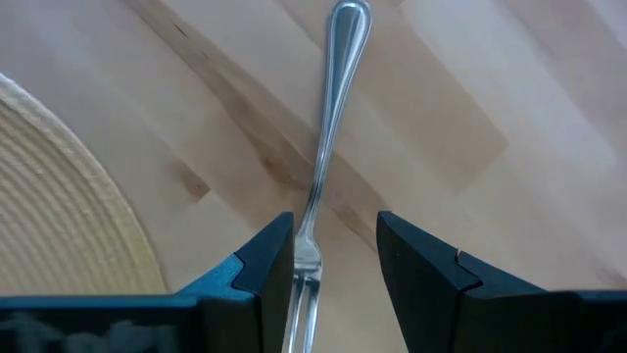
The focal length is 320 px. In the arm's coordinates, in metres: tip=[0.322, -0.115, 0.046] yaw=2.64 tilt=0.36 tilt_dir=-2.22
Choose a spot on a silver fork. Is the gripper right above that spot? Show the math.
Silver fork: pixel (318, 176)
Where the gripper would land: (327, 210)
Offset right in the image ≈ -0.005 m
Offset up in the image ≈ 0.017 m
Image right, in the arm's axes = (cos(yaw), sin(yaw)) = (cos(2.64), sin(2.64)) = (-0.877, 0.481)
Image up, in the arm's axes = (-sin(yaw), cos(yaw)) = (-0.481, -0.877)
Move = offset right × image right + offset up × image up = -0.005 × (-0.877, 0.481) + 0.017 × (-0.481, -0.877) = (-0.004, -0.017) m
Target = tip + move = (0.322, -0.115) + (-0.004, -0.017) = (0.318, -0.132) m
Distance to move = √((-0.004)² + (-0.017)²) = 0.017 m
Lined up (within 0.02 m)? 0.017 < 0.02, so yes
